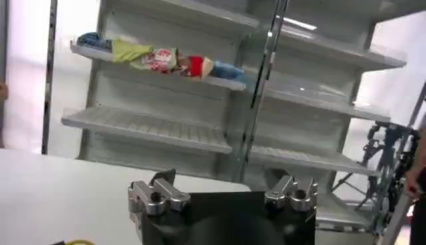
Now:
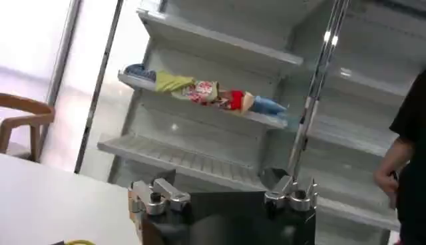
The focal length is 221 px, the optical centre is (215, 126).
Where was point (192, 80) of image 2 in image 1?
[150, 49]
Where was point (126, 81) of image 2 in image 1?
[80, 52]
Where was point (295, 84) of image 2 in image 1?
[252, 47]
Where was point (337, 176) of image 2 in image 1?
[294, 129]
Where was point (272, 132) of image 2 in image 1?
[234, 93]
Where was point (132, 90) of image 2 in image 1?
[90, 60]
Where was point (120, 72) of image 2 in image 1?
[72, 43]
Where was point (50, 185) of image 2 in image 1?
[18, 167]
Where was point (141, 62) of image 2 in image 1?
[95, 29]
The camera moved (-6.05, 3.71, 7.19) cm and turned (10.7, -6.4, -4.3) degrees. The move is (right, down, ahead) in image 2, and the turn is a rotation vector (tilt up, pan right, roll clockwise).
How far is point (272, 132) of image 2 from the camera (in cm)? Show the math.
In image 1: (234, 93)
Lens distortion: small
Without the rotation = (234, 93) rotated by (-10.7, 6.4, 4.3) degrees = (260, 137)
Parallax in x = 260 - 272 = -12 px
Pixels from centre = 260 - 215 = 45 px
Depth = (focal length * move right - pixels from centre * move ahead) / parallax = (221 * (-6.05) - 45 * 7.19) / (-12) = (-1337.05 - 323.55) / (-12) = -1660.6 / (-12) = 138.4 cm
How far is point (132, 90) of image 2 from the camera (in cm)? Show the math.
In image 1: (90, 60)
Lens distortion: small
Without the rotation = (90, 60) rotated by (-10.7, 6.4, 4.3) degrees = (128, 98)
Parallax in y = 98 - 90 = 8 px, too small to triangulate
Depth ~ 142.0 cm
